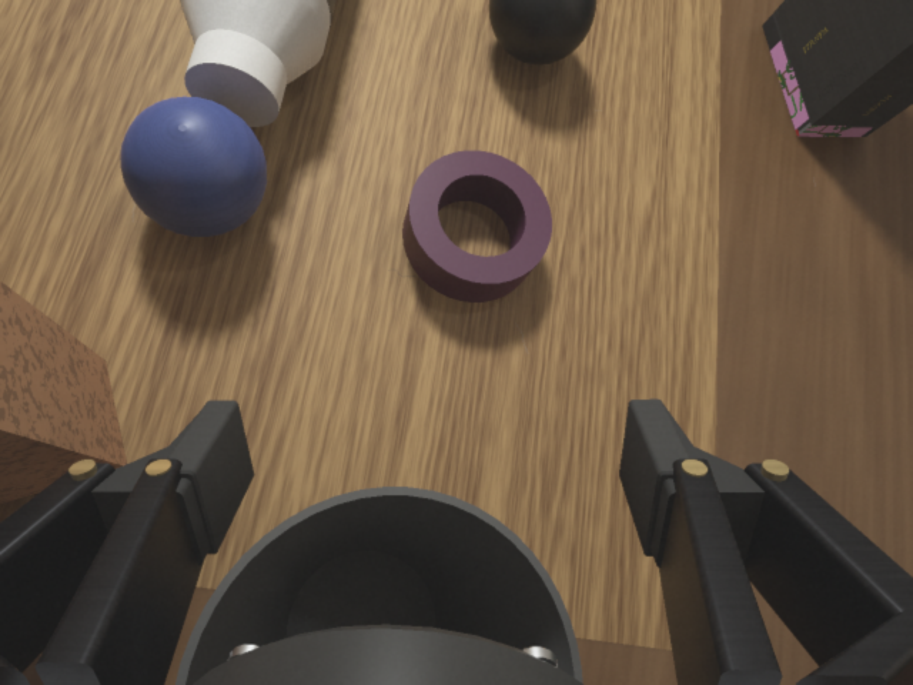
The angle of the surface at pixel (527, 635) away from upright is 10 degrees.
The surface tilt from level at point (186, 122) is 7 degrees.
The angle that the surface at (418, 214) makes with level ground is 1 degree.
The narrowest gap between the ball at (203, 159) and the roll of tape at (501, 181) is 4.7cm.
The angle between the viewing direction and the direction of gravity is 21 degrees.
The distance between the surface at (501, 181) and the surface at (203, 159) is 10.0cm.
